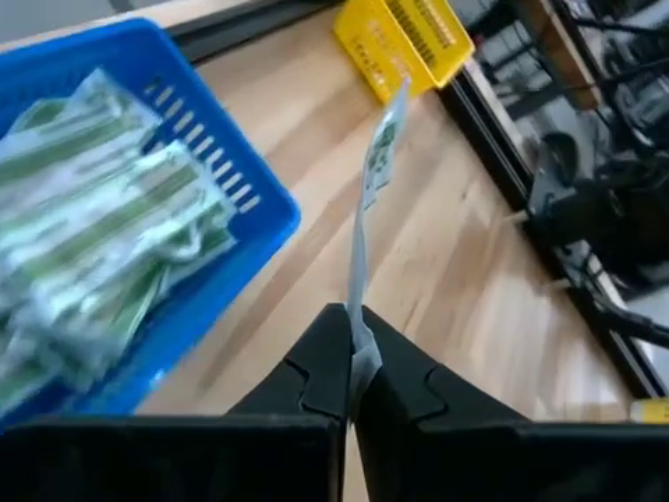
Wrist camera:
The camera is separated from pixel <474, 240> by 18.5 in.
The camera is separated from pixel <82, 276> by 5.9 in.
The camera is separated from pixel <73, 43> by 6.3 in.
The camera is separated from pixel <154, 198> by 6.9 in.
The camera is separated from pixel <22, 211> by 5.8 in.
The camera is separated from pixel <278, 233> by 8.1 in.
